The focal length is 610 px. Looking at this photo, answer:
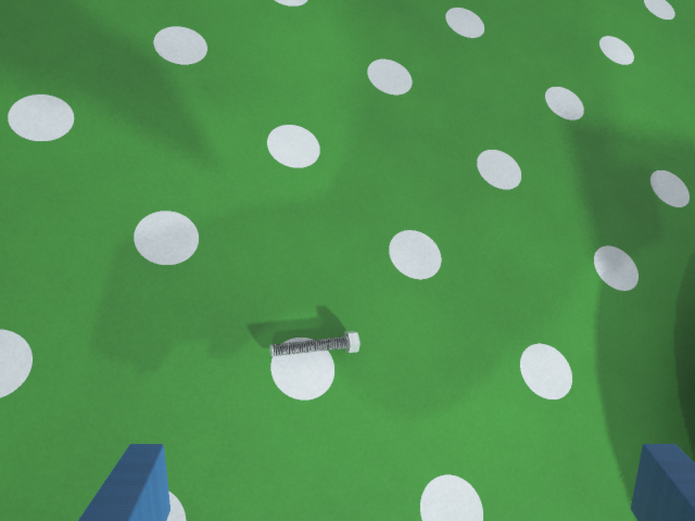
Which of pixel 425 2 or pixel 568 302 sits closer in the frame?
pixel 568 302

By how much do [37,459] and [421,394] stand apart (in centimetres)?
8.5

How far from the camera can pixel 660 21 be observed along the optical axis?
10.19 inches

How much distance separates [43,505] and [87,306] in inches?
1.64

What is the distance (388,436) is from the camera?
5.56 inches

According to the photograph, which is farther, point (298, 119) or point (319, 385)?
point (298, 119)

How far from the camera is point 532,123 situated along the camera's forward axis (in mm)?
206

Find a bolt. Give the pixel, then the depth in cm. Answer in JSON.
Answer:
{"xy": [318, 345], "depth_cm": 14.4}

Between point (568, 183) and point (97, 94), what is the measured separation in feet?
0.474

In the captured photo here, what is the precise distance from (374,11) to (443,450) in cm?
14.9

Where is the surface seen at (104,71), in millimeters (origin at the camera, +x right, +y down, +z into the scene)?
(-67, -52, 168)

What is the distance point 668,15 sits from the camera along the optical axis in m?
0.263

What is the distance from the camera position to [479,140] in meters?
0.195

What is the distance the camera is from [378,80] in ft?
0.642

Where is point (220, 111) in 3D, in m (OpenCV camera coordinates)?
(-0.036, -0.042, 0.173)

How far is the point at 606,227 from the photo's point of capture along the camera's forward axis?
0.192 metres

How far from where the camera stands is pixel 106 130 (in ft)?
0.523

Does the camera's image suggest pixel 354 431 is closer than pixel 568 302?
Yes
